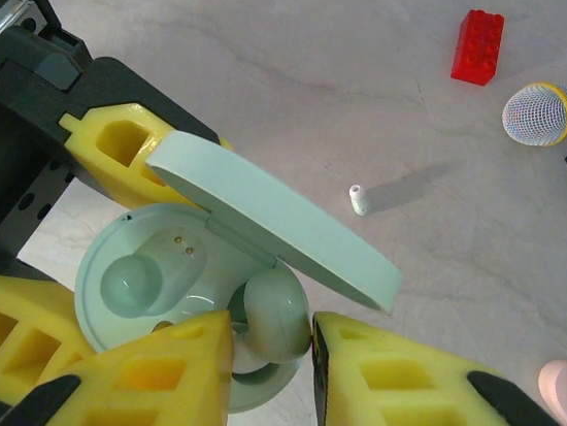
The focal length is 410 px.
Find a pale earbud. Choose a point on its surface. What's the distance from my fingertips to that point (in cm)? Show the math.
Where the fingertips would meet: pixel (270, 332), depth ≈ 9.3 cm
Pale earbud: pixel (276, 337), depth ≈ 8.7 cm
Forward = object depth − fingertip depth = 8.7 − 9.3 = -0.6 cm
Right of the fingertips ≈ 0.1 cm
Down from the fingertips ≈ -0.1 cm
Total distance = √(forward² + right² + down²) = √((-0.6)² + 0.1² + (-0.1)²) = 0.6 cm
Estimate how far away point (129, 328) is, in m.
0.09
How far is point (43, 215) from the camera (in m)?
0.14
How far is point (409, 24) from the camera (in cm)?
39.2
